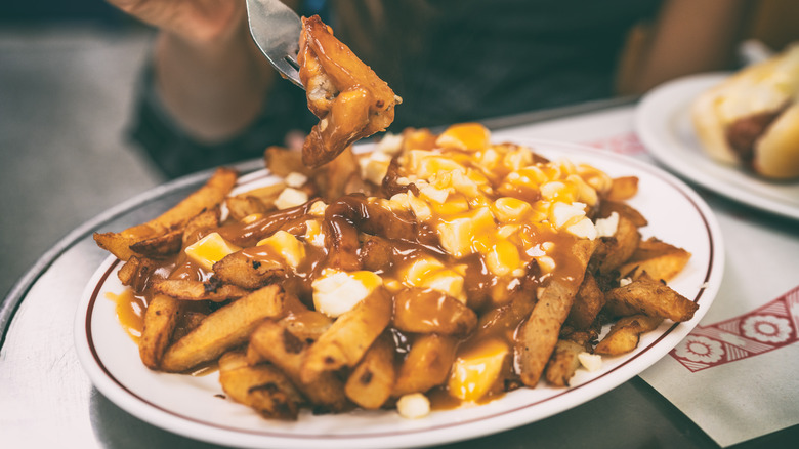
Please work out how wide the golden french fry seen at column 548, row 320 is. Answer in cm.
1.3 cm
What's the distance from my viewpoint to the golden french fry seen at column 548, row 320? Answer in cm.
28.1 cm
